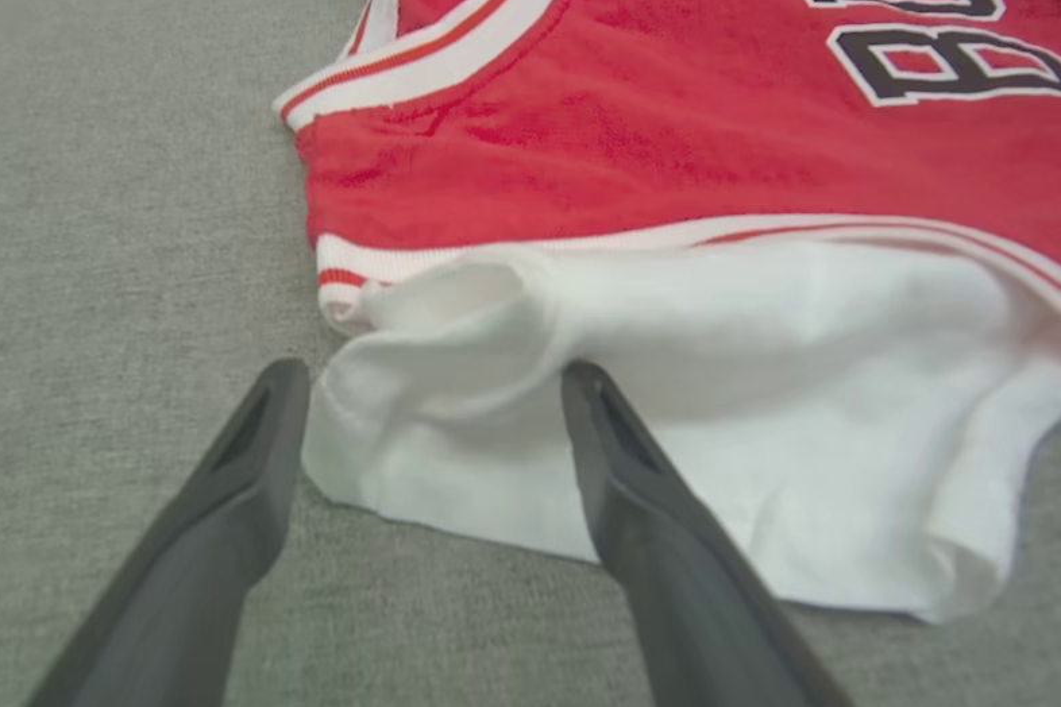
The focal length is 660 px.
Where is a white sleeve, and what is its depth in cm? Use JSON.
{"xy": [806, 409], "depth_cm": 11.6}
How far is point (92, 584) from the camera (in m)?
0.11
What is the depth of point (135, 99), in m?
0.20
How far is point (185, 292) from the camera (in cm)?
14.8
